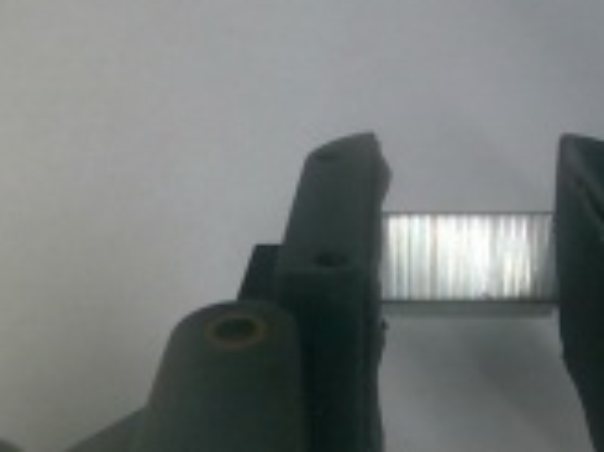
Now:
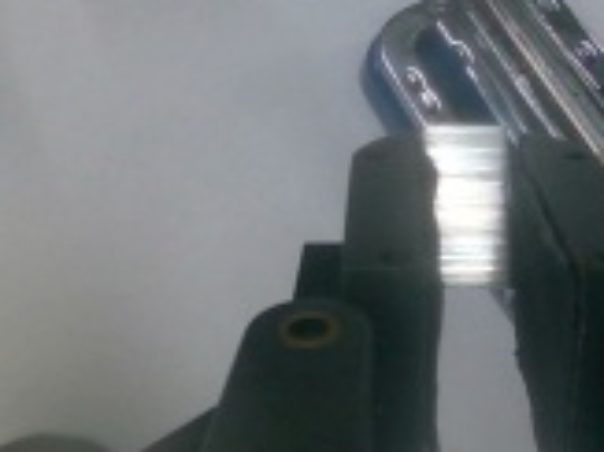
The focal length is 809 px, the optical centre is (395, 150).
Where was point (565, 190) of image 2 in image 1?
on the gripper
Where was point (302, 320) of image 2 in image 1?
on the gripper
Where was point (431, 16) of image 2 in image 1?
out of view
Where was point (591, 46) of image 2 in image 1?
out of view
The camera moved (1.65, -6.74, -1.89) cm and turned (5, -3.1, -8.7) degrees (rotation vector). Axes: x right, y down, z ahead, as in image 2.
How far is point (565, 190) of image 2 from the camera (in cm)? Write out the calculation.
In image 1: it moves with the camera, so can't triangulate
Depth ≈ 8.6 cm
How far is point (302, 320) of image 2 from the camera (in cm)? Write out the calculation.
In image 1: it moves with the camera, so can't triangulate
Depth ≈ 7.2 cm
